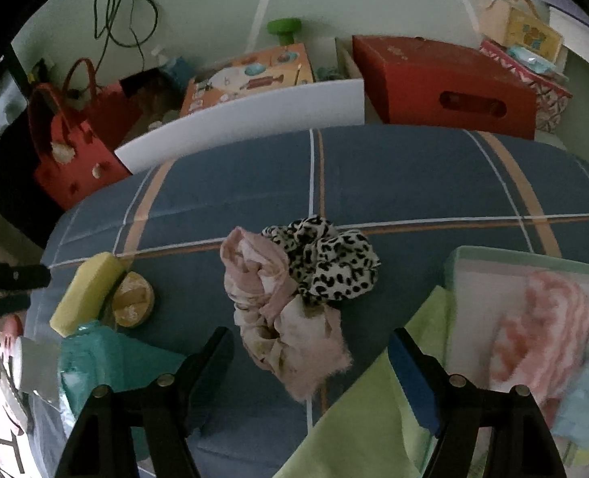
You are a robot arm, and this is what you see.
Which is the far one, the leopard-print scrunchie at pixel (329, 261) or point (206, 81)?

point (206, 81)

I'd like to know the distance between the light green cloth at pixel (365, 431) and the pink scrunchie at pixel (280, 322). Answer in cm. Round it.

9

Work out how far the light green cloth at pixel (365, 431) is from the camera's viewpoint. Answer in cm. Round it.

11

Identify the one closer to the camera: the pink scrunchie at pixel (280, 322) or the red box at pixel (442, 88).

pink scrunchie

